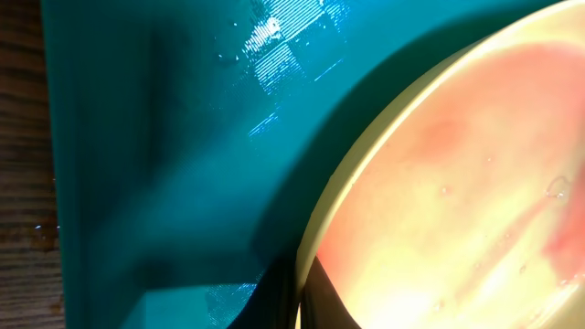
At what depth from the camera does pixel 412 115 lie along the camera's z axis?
90 millimetres

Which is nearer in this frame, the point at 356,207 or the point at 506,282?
the point at 356,207

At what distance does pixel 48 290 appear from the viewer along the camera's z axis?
7.8 centimetres

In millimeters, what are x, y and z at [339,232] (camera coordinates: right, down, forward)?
(14, 21, 94)

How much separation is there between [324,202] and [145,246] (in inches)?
2.01

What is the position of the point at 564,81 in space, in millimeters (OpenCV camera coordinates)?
(100, -31, 108)

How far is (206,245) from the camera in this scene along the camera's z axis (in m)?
0.085

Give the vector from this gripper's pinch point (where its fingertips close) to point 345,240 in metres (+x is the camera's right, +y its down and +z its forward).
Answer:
(0.018, -0.009, 0.001)

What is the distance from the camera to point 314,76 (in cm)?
7.7

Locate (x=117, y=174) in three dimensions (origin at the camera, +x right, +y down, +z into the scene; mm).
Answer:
(-43, 2, 72)

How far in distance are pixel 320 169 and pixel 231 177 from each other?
26 millimetres

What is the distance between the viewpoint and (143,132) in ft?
0.231

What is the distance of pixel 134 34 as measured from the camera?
0.063 m

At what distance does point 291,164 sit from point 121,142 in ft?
0.141

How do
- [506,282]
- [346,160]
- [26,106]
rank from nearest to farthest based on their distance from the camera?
[26,106]
[346,160]
[506,282]

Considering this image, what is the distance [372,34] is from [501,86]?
0.054 metres

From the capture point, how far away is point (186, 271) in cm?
8.6

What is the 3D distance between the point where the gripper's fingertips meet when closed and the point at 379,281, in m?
0.036

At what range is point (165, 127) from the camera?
0.071 meters

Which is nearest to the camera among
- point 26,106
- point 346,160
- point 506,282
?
point 26,106

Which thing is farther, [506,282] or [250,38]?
[506,282]

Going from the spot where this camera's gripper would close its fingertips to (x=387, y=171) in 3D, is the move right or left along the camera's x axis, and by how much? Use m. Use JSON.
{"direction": "right", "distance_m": 0.030}

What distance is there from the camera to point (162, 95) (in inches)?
2.72

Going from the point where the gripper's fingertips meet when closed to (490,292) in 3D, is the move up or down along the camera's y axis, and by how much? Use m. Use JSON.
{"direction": "down", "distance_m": 0.025}

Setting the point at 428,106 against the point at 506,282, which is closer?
the point at 428,106

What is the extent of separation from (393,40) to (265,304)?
75 millimetres

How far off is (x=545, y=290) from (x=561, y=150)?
75 mm
